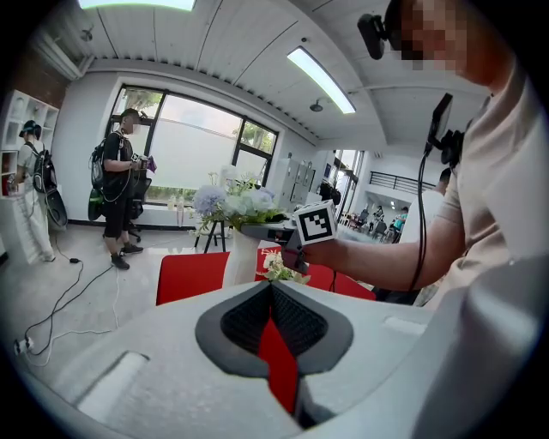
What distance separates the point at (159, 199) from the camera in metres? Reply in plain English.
Somewhere near 2.16 metres.
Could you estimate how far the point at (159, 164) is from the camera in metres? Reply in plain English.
I'd estimate 1.90 metres.
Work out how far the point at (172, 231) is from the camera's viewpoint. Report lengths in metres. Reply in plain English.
Around 2.09 metres.
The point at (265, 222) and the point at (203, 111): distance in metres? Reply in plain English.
Roughly 3.06 metres.
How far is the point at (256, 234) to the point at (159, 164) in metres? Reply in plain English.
Somewhere around 2.86 metres.
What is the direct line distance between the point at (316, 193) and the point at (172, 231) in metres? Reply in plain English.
It's about 3.69 metres.
